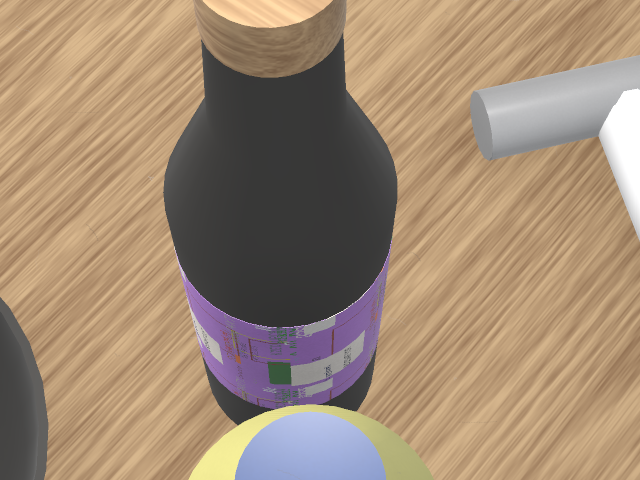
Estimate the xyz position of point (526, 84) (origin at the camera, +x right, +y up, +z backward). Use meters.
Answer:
(0.077, 0.058, -0.460)

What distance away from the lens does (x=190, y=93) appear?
0.486 metres

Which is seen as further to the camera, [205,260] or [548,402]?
[548,402]

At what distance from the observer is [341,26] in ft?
0.787

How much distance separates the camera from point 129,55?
0.493 metres

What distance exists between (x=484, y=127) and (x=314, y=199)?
0.634 ft

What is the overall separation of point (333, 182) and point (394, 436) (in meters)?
0.065

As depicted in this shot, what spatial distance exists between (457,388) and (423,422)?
0.058 feet

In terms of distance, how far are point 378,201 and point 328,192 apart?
0.074 ft

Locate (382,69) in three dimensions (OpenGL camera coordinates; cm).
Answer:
(2.5, 6.8, -49.1)

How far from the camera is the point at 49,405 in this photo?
1.420ft

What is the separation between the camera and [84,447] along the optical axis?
1.400ft

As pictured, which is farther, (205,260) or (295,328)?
(295,328)

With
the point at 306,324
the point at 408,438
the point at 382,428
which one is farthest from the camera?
the point at 408,438

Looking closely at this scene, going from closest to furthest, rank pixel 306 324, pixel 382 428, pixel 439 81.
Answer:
pixel 382 428 → pixel 306 324 → pixel 439 81

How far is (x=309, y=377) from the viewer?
36.4 centimetres

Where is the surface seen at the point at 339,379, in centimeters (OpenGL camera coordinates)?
(0.6, -4.3, -37.8)

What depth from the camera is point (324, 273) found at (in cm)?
29.9

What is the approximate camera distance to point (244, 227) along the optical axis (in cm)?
28.7

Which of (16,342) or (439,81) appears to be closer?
(16,342)

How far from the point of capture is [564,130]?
45.8 cm

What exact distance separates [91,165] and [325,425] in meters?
0.252

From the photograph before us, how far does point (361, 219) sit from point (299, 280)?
0.021 m
